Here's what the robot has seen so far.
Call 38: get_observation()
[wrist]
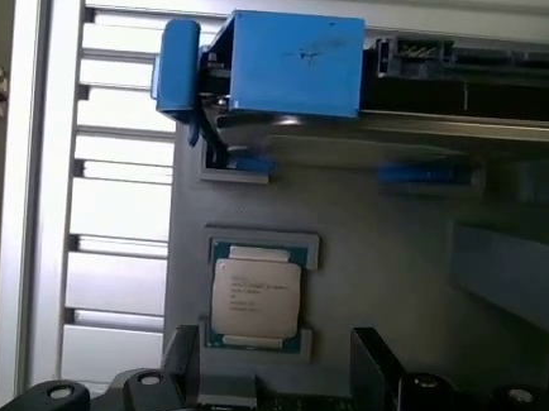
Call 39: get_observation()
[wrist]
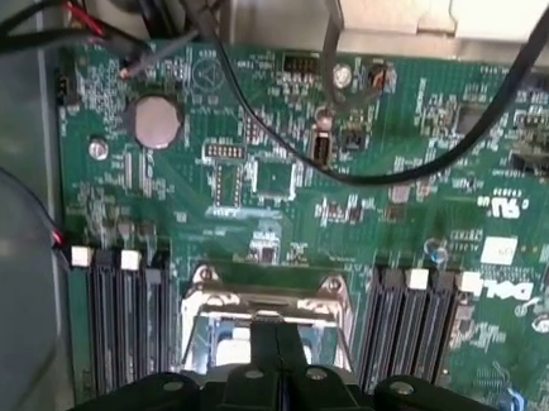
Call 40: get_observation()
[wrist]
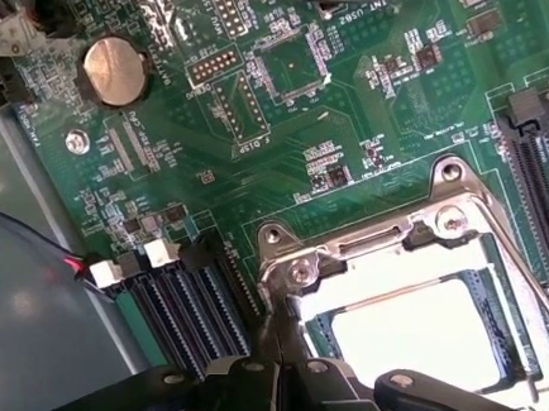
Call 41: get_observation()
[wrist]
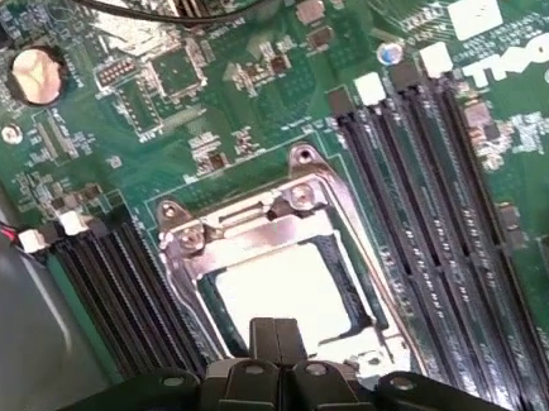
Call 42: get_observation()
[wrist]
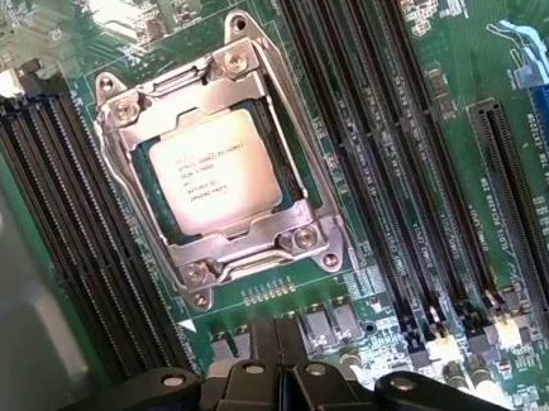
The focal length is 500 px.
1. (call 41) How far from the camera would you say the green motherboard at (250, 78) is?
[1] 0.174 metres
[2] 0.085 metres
1
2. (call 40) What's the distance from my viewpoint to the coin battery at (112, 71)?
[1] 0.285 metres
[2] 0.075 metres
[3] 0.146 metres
3
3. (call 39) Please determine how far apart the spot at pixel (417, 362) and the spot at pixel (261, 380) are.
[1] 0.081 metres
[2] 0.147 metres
2
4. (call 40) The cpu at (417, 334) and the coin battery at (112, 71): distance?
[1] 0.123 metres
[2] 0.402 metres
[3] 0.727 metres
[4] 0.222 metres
1
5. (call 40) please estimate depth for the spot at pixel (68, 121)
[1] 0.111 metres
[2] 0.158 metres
2
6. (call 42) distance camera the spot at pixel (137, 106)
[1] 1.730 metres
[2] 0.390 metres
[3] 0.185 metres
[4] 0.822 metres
3
